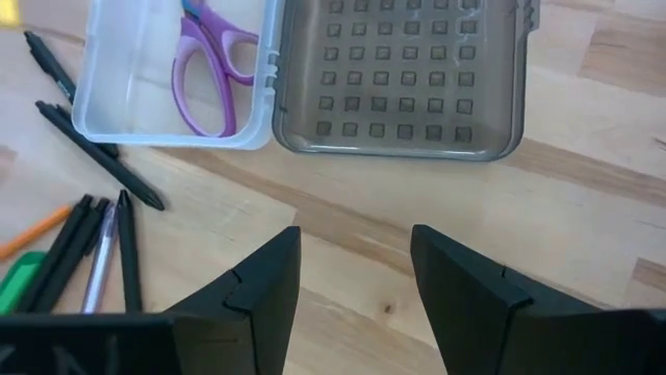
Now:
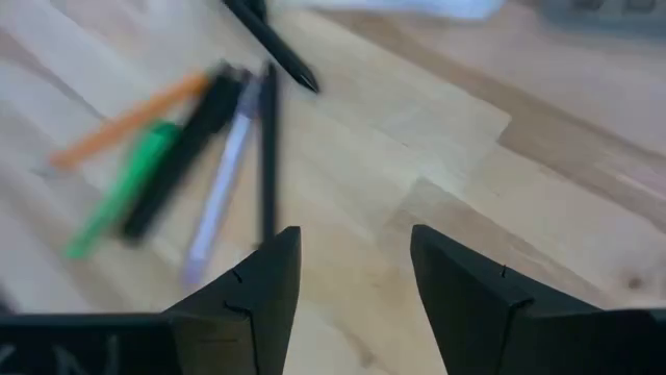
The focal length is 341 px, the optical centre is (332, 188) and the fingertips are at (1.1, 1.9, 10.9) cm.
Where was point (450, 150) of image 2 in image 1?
[262, 238]
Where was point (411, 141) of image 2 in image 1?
[235, 235]
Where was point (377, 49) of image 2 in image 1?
[204, 172]
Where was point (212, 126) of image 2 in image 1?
[81, 249]
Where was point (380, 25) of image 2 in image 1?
[203, 155]
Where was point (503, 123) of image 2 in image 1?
[292, 214]
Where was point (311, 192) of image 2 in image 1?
[168, 287]
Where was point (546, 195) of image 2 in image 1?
[326, 258]
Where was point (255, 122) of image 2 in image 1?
[117, 239]
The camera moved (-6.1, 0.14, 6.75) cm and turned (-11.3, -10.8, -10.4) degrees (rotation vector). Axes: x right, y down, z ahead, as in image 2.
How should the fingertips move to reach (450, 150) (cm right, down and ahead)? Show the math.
Match in image 1: (262, 238)
Lens distortion: small
With the camera's turn undone = (262, 238) rotated by (11.3, 10.8, 10.4) degrees = (326, 163)
Disparity in x = 326 - 450 = -124 px
Pixels from centre = 326 - 332 = -6 px
Depth = (focal length * move right - pixels from centre * move ahead) / disparity = (341 * (-6.1) - (-6) * 6.75) / (-124) = (-2080.1 - (-40.5)) / (-124) = -2039.6 / (-124) = 16.4 cm
Right of the camera = (x - centre x) * depth / focal length = (450 - 332) * 16.4 / 341 = 5.7 cm
Down from the camera = (y - centre y) * depth / focal length = (150 - 188) * 16.4 / 341 = -1.8 cm
From the fingertips = (right, down, depth) - fingertips = (5.7, -1.8, 16.4) - (1.1, 1.9, 10.9) = (4.6, -3.7, 5.5) cm
If I closed now, would that point be between the fingertips? no
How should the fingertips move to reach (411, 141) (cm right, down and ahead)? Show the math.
Match in image 1: (235, 235)
Lens distortion: small
With the camera's turn undone = (235, 235) rotated by (11.3, 10.8, 10.4) degrees = (301, 155)
Disparity in x = 301 - 411 = -110 px
Pixels from centre = 301 - 332 = -31 px
Depth = (focal length * move right - pixels from centre * move ahead) / disparity = (341 * (-6.1) - (-31) * 6.75) / (-110) = (-2080.1 - (-209.25)) / (-110) = -1870.85 / (-110) = 17.0 cm
Right of the camera = (x - centre x) * depth / focal length = (411 - 332) * 17.0 / 341 = 3.9 cm
Down from the camera = (y - centre y) * depth / focal length = (141 - 188) * 17.0 / 341 = -2.3 cm
From the fingertips = (right, down, depth) - fingertips = (3.9, -2.3, 17.0) - (1.1, 1.9, 10.9) = (2.8, -4.2, 6.1) cm
If I closed now, would that point be between the fingertips? no
